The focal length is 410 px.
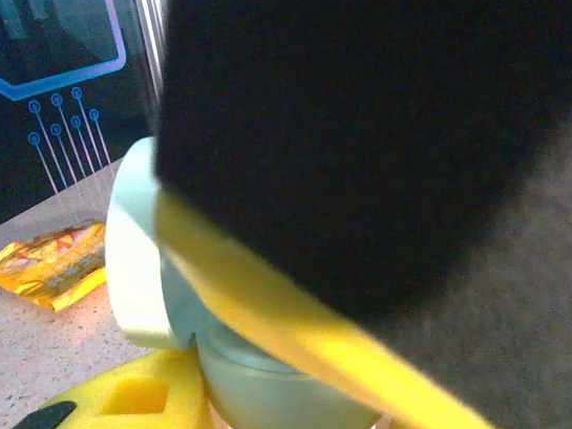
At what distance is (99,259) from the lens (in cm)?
42.5

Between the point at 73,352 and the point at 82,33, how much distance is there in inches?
19.55

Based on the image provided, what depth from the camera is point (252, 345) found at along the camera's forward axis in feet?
0.219

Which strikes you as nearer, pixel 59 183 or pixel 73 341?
pixel 73 341

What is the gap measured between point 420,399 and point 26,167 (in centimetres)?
65.1

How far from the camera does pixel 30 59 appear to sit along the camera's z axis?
0.551 meters

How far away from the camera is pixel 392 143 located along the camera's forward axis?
2.6 cm

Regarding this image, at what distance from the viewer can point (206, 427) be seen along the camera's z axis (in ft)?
0.214

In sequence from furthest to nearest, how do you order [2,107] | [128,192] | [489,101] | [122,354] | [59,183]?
[59,183], [2,107], [122,354], [128,192], [489,101]

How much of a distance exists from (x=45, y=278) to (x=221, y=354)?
1.340 ft

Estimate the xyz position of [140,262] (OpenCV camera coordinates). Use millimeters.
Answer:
(-21, 7, 58)

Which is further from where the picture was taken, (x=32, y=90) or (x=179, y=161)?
(x=32, y=90)

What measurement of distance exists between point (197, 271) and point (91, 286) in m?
0.397

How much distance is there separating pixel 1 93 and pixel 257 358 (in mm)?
608

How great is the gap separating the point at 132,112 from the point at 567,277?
0.784 meters

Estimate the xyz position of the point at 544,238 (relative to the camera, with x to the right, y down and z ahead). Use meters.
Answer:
(0.016, 0.002, 0.025)

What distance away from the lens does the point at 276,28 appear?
2.5cm

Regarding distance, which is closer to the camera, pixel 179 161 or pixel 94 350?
pixel 179 161

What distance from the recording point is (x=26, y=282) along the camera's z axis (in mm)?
398

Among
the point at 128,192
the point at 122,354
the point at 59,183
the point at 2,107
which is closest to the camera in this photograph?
the point at 128,192

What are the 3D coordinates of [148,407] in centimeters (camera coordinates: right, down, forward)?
(-2.3, 3.3, 7.0)

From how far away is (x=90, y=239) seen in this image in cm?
45.5

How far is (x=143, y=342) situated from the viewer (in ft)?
0.220
